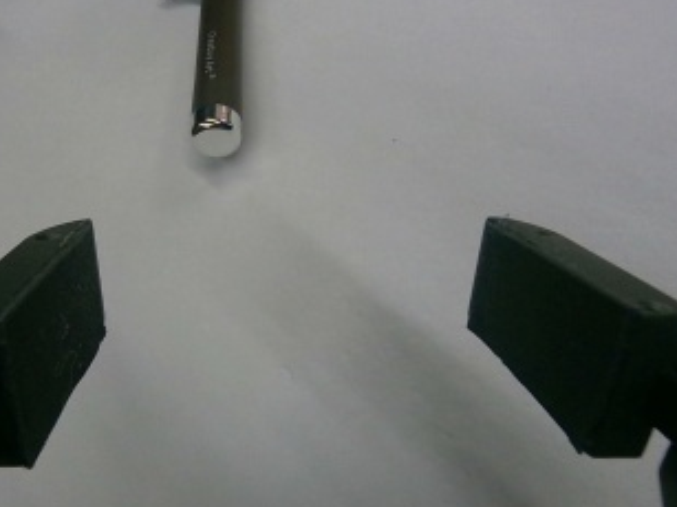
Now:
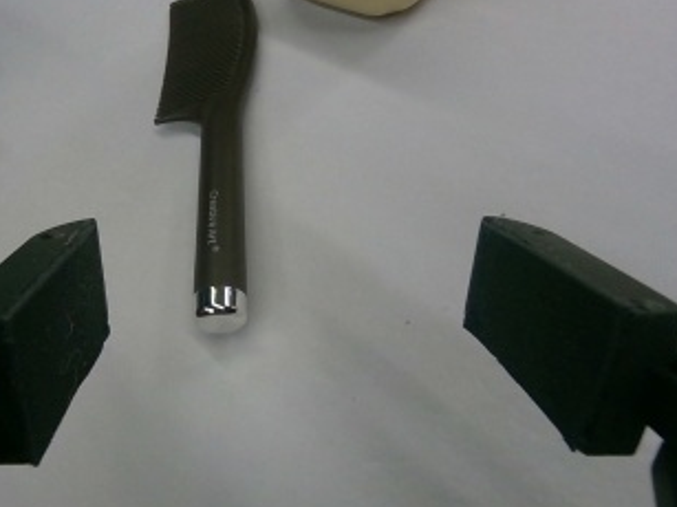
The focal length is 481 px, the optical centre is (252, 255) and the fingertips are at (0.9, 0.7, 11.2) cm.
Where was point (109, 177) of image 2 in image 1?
[114, 47]
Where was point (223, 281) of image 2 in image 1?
[219, 101]
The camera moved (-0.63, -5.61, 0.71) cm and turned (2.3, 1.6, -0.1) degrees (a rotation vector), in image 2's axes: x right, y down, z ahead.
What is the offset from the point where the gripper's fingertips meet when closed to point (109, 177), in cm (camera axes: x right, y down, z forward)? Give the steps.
Match in image 1: (114, 47)
Lens distortion: small
With the camera's turn undone = (114, 47) rotated by (-2.3, -1.6, 0.1) degrees = (102, 68)
Shift in y = 68 − 177 = -109 px
Pixels from centre = 68 − 255 = -187 px
Depth = (focal length × move down − pixels from centre × move ahead) / shift = (481 × (-5.61) − (-187) × 0.71) / (-109) = (-2698.41 − (-132.77)) / (-109) = -2565.64 / (-109) = 23.5 cm
Right of the camera = (x − centre x) × depth / focal length = (109 − 252) × 23.5 / 481 = -7.0 cm
Down from the camera = (y − centre y) × depth / focal length = (177 − 255) × 23.5 / 481 = -3.8 cm
Offset = (right, down, depth) − fingertips = (-7.0, -3.8, 23.5) − (0.9, 0.7, 11.2) = (-7.9, -4.5, 12.3) cm
Would the fingertips close on that exact spot? no
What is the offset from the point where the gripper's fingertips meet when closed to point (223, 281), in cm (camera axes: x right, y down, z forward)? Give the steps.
Match in image 1: (219, 101)
Lens distortion: small
With the camera's turn undone = (219, 101) rotated by (-2.3, -1.6, 0.1) degrees = (206, 122)
Shift in y = 122 − 281 = -159 px
Pixels from centre = 122 − 255 = -133 px
Depth = (focal length × move down − pixels from centre × move ahead) / shift = (481 × (-5.61) − (-133) × 0.71) / (-159) = (-2698.41 − (-94.43)) / (-159) = -2603.98 / (-159) = 16.4 cm
Right of the camera = (x − centre x) × depth / focal length = (223 − 252) × 16.4 / 481 = -1.0 cm
Down from the camera = (y − centre y) × depth / focal length = (281 − 255) × 16.4 / 481 = 0.9 cm
Offset = (right, down, depth) − fingertips = (-1.0, 0.9, 16.4) − (0.9, 0.7, 11.2) = (-1.9, 0.2, 5.2) cm
Would the fingertips close on that exact spot? no
